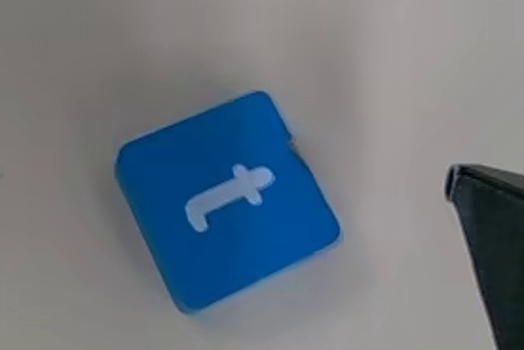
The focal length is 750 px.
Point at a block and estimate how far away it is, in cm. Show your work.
Pixel: (228, 202)
Edges: (186, 120), (265, 279)
Apparent span = sqrt((265 - 186)^2 + (279 - 120)^2) = 178 px
True span: about 3.4 cm
Distance from the camera = focal length * true span / apparent span = 750 * 3.4 / 178 = 14.3 cm
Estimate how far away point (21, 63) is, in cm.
17.0
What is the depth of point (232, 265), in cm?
14.0
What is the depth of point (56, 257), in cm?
15.5
